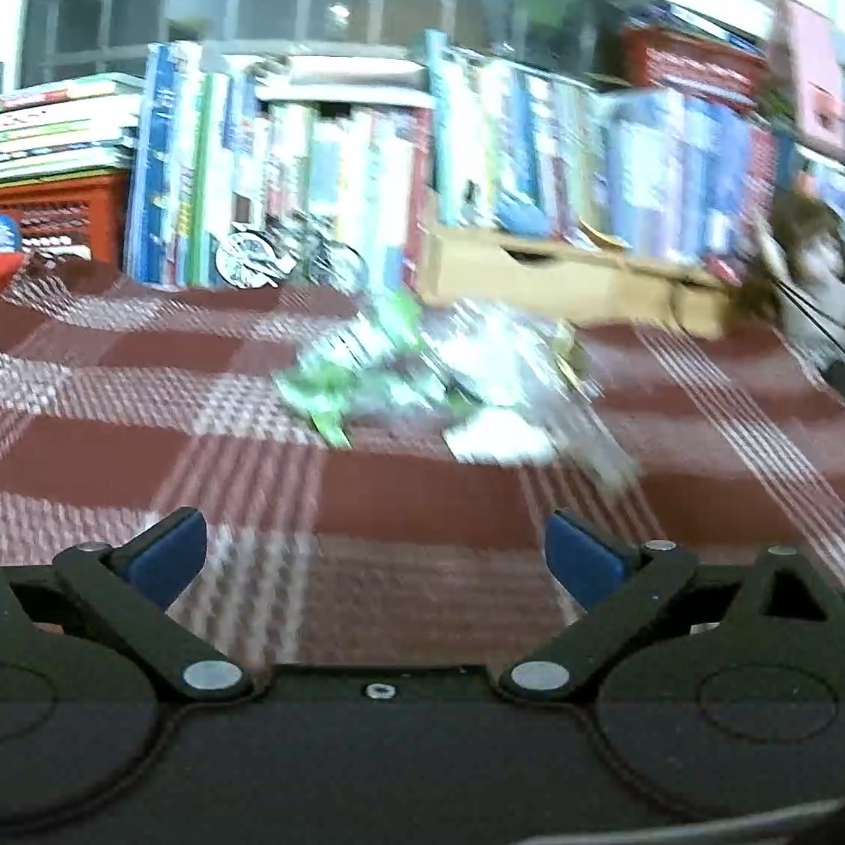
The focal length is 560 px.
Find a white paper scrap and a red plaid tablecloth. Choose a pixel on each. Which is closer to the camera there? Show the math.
White paper scrap: pixel (496, 442), depth ≈ 34.4 cm
Red plaid tablecloth: pixel (69, 446), depth ≈ 30.7 cm
Comparison: 30.7 < 34.4
Closer: red plaid tablecloth
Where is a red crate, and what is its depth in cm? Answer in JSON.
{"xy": [62, 214], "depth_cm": 57.5}
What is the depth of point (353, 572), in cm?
25.2
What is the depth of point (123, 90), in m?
0.548
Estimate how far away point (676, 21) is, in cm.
55.4
